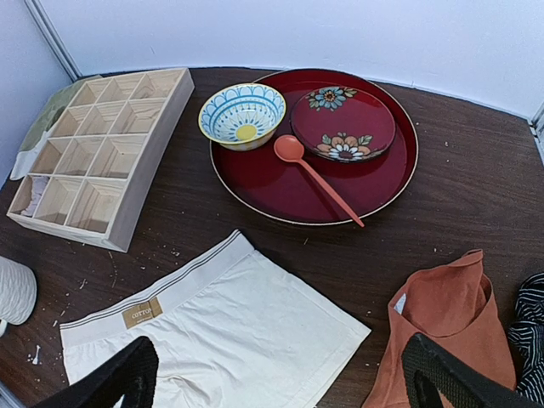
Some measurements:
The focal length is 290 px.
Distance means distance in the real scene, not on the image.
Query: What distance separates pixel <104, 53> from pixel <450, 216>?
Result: 82.4 centimetres
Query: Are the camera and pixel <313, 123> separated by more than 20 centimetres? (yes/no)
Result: yes
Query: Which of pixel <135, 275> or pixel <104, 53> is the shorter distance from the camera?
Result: pixel <135, 275>
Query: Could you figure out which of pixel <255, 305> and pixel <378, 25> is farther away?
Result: pixel <378, 25>
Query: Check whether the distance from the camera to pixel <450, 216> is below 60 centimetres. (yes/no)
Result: yes
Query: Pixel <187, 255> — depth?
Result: 35.0 centimetres
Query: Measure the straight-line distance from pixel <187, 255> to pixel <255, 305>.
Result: 10.8 centimetres
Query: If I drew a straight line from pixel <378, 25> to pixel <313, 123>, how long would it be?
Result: 21.5 centimetres
